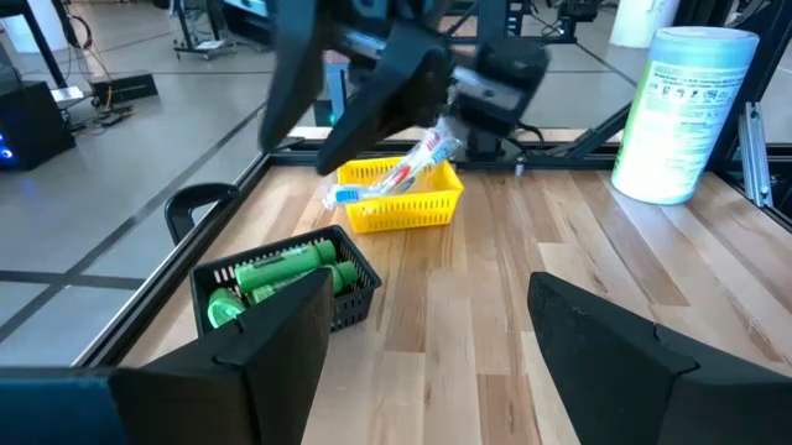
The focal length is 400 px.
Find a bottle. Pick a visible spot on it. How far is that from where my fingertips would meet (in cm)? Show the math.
Where the fingertips would meet: pixel (435, 296), depth ≈ 11.0 cm
Bottle: pixel (303, 258), depth ≈ 39.4 cm
Forward = object depth - fingertip depth = 39.4 - 11.0 = 28.4 cm
Right of the fingertips ≈ -10.3 cm
Down from the fingertips ≈ 1.3 cm
Total distance = sqrt(forward^2 + right^2 + down^2) = sqrt(28.4^2 + (-10.3)^2 + 1.3^2) = 30.2 cm
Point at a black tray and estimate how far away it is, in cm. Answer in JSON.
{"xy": [213, 273], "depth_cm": 39.1}
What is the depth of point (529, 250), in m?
0.483
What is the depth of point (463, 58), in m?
0.207
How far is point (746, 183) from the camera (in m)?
0.573
